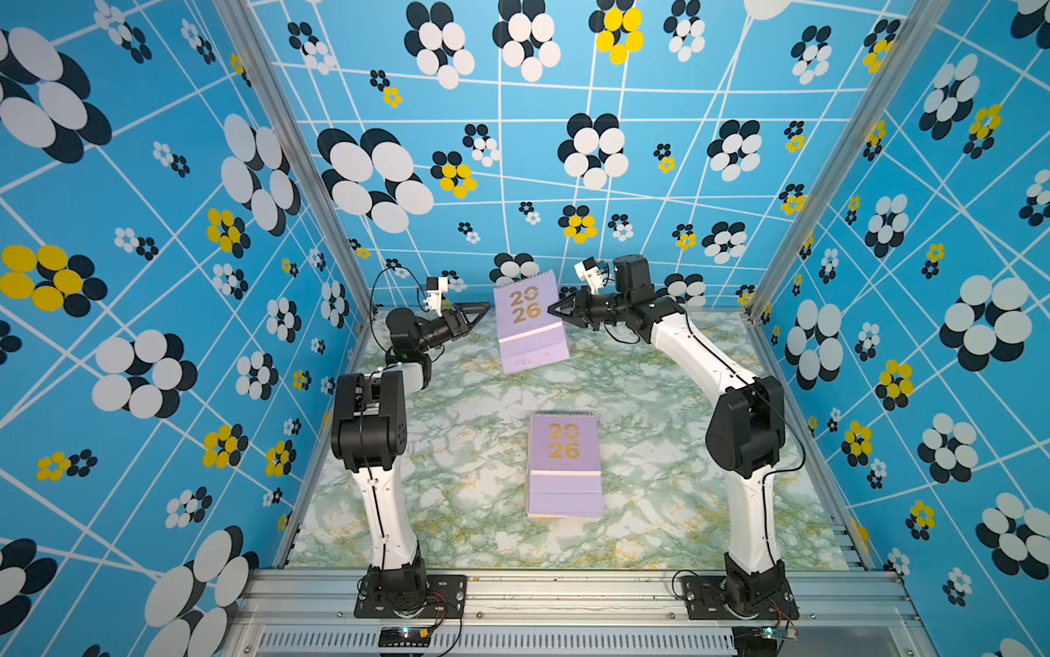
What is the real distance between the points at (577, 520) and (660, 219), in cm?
75.7
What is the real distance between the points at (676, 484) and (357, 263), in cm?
100.5
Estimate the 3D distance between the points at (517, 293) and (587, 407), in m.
0.337
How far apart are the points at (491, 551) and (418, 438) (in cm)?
31.3
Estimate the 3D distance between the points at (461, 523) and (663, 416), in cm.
53.5
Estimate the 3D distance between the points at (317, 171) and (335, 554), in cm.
83.4
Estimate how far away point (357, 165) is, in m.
0.921
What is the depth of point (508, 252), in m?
1.123
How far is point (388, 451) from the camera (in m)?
0.575
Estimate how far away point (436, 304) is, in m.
0.871
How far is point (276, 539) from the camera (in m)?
0.864
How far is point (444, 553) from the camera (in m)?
0.806
